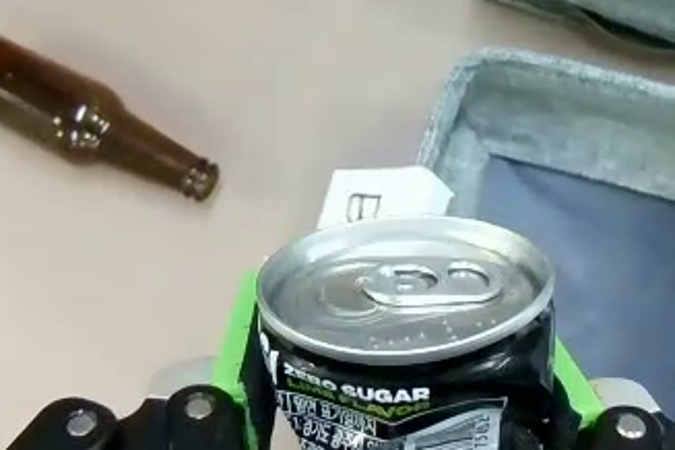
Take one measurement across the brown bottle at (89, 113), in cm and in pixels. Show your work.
Actual size ~ 4.8 cm
Endpoints: (66, 157), (104, 86)
Size in the image = sqrt((104 - 66)**2 + (157 - 86)**2) = 81 px
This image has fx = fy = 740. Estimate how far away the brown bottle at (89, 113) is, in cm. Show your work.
Distance = focal length * actual size / size in the image = 740 * 4.8 / 81 = 43.9 cm
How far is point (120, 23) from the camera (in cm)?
47.0
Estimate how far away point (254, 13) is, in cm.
47.3
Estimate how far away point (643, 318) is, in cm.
41.3
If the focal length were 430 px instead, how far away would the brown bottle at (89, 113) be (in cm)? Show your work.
Distance = focal length * actual size / size in the image = 430 * 4.8 / 81 = 25.5 cm
